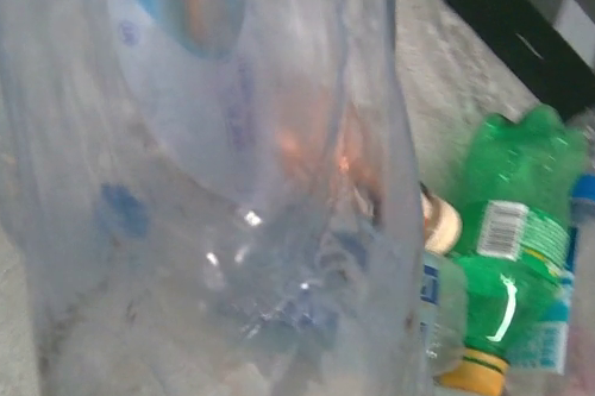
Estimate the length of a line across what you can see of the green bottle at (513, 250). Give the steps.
True span ≈ 5.2 cm
Edges: (461, 239), (563, 261)
Apparent span = sqrt((563 - 461)^2 + (261 - 239)^2) = 104 px
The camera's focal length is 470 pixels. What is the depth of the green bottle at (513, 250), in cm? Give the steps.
Distance from the camera = focal length * true span / apparent span = 470 * 5.2 / 104 = 23.5 cm
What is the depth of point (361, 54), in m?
0.28
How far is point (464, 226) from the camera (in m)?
0.25
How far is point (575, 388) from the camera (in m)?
0.24
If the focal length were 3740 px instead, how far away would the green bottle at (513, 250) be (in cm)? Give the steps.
Distance from the camera = focal length * true span / apparent span = 3740 * 5.2 / 104 = 187.0 cm
